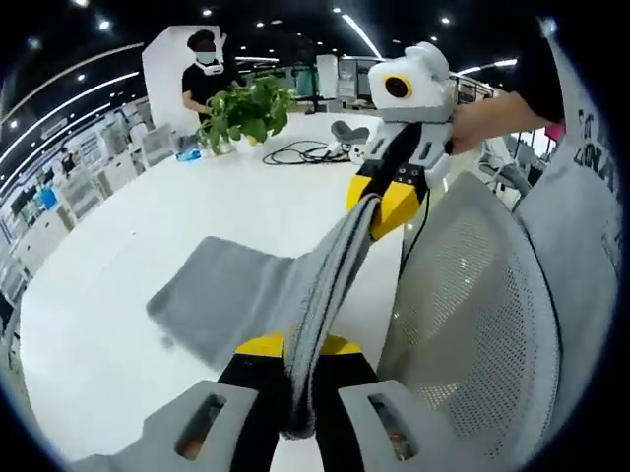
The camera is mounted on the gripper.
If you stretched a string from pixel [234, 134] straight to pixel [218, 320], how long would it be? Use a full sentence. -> In the real scene, pixel [234, 134] and pixel [218, 320] are separated by 23.9 inches, point to point.
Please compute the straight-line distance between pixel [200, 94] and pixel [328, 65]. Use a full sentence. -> A string stretched from pixel [200, 94] to pixel [328, 65] would measure 235.3 inches.
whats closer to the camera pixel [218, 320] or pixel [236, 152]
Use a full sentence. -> Out of pixel [218, 320] and pixel [236, 152], closest to the camera is pixel [218, 320].
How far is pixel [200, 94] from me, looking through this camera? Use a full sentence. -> Measured from the camera, pixel [200, 94] is 44.6 inches away.
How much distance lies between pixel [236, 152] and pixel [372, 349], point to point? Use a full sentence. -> The real-world distance between pixel [236, 152] and pixel [372, 349] is approximately 32.8 inches.
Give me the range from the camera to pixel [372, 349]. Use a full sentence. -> From the lens, pixel [372, 349] is about 8.4 inches away.
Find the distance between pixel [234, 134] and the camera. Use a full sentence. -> The range from the camera to pixel [234, 134] is 24.2 inches.
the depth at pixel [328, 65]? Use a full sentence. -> Pixel [328, 65] sits 192.1 inches from the camera.
